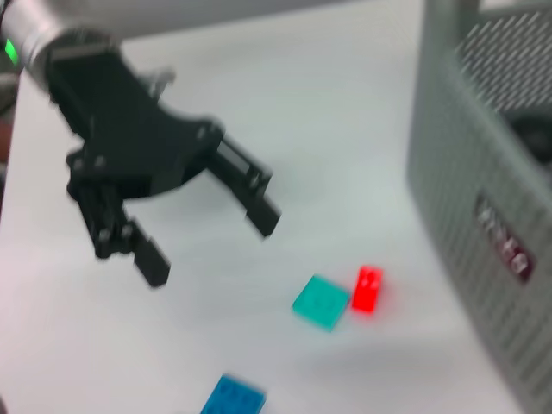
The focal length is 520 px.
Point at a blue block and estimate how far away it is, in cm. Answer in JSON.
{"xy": [233, 397], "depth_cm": 32.1}
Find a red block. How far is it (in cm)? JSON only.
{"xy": [366, 291], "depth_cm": 35.5}
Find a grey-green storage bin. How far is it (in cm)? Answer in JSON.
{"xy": [481, 191], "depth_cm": 28.4}
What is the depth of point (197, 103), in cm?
53.0
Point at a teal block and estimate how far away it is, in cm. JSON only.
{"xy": [323, 301], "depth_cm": 35.8}
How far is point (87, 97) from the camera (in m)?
0.284
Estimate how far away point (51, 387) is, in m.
0.344
